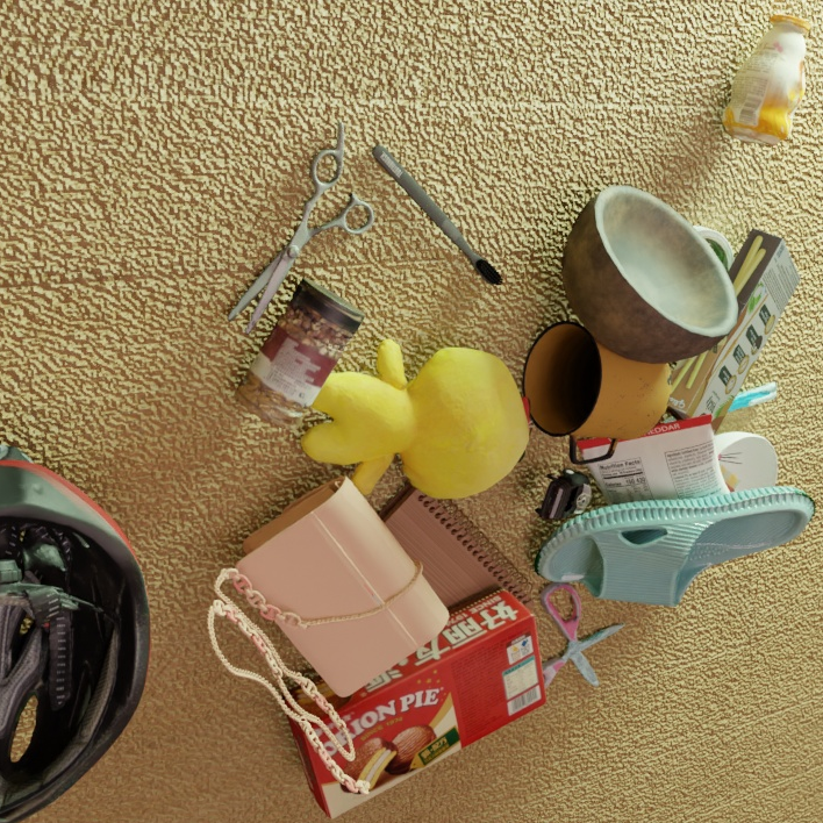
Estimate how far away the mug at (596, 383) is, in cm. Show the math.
Endpoints: (522, 384), (669, 384)
Actual span ~ 13.1 cm
Span in the image = 669 - 522 = 147 px
Focal length ~ 1070 px
Depth = focal length * actual span / span in the image = 1070 * 13.1 / 147 = 95.4 cm
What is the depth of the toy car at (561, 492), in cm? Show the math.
Endpoints: (579, 471), (555, 521)
Actual span ~ 5.3 cm
Span in the image = sqrt((579 - 555)**2 + (521 - 471)**2) = 55 px
Depth = focal length * actual span / span in the image = 1070 * 5.3 / 55 = 103.1 cm
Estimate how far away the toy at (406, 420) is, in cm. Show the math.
Endpoints: (301, 438), (529, 438)
Actual span ~ 18.9 cm
Span in the image = 529 - 301 = 228 px
Depth = focal length * actual span / span in the image = 1070 * 18.9 / 228 = 88.7 cm
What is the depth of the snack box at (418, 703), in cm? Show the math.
Endpoints: (304, 766), (535, 638)
Actual span ~ 24.2 cm
Span in the image = sqrt((535 - 304)**2 + (766 - 638)**2) = 264 px
Depth = focal length * actual span / span in the image = 1070 * 24.2 / 264 = 98.1 cm
